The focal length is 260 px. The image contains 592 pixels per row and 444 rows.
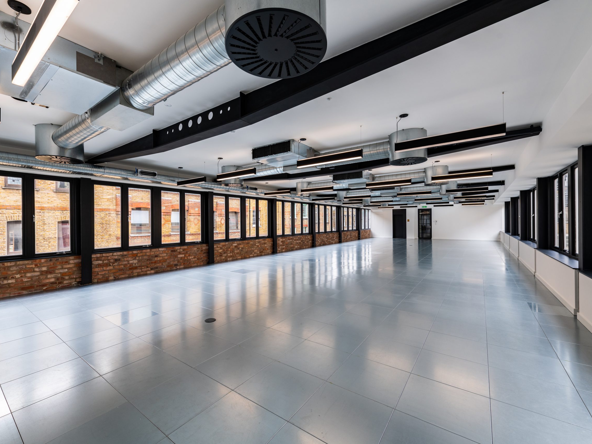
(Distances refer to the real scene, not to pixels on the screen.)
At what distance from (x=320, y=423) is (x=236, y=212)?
10.2 meters

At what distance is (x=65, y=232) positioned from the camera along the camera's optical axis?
260 inches

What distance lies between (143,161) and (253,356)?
6286mm

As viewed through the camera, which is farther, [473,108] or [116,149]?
[116,149]

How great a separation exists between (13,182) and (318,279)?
25.1 ft

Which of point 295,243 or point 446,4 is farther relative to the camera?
point 295,243

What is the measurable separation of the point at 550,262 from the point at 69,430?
818cm

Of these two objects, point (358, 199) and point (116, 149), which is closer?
point (116, 149)

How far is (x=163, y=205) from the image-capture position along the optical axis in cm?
881

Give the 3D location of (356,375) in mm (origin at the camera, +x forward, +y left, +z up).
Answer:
(2647, -593, -1525)

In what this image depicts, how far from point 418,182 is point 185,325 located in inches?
316

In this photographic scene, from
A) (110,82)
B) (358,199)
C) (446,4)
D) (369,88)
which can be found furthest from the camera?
(358,199)

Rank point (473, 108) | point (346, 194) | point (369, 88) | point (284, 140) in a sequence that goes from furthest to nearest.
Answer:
point (346, 194) > point (284, 140) > point (473, 108) > point (369, 88)

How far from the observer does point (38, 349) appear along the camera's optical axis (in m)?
3.15

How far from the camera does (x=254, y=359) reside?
9.67ft

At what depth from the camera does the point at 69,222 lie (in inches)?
263

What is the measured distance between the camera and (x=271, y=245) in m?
13.2

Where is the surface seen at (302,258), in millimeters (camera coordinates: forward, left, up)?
(11296, -238, -1556)

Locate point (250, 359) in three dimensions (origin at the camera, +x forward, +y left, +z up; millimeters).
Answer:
(2952, 524, -1547)

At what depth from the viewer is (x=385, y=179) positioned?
8679 mm

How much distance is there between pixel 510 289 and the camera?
612 cm

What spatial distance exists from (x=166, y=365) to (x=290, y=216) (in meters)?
12.1

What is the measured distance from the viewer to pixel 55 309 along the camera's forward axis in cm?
470
